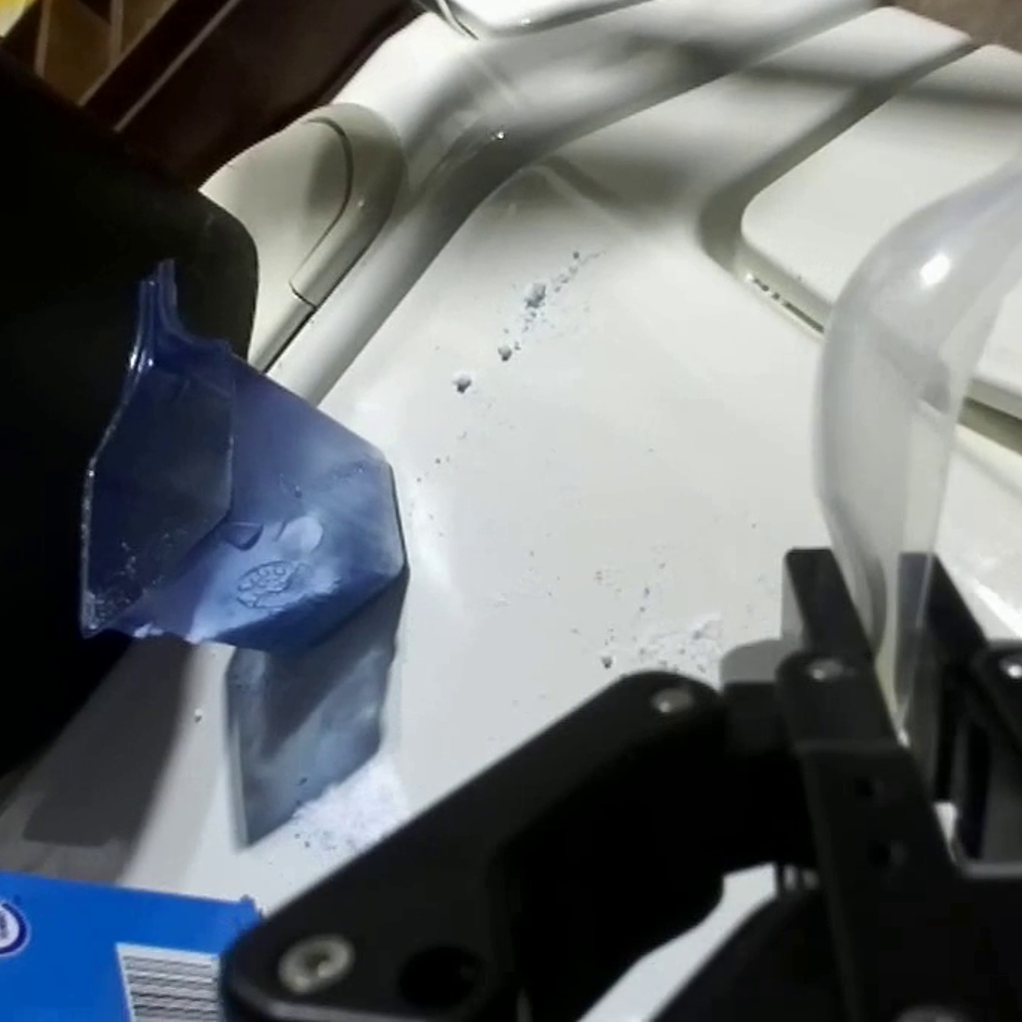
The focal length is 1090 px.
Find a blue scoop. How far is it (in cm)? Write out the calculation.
Position in the image: (243, 547)
Edge pixels: (101, 445), (391, 474)
Size in pixels = sqrt((391 - 101)^2 + (474 - 445)^2) = 291 px
Actual size ≈ 8.5 cm
Distance from the camera = focal length * actual size / size in pixels = 1090 * 8.5 / 291 = 31.8 cm
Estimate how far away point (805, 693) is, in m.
0.12
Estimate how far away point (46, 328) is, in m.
0.38
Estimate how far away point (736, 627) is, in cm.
24.6
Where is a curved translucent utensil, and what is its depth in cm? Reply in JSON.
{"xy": [885, 461], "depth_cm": 17.3}
